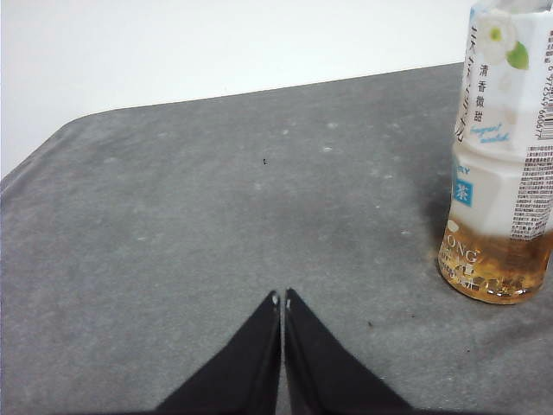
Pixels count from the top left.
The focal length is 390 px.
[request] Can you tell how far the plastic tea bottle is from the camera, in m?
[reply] 0.216 m
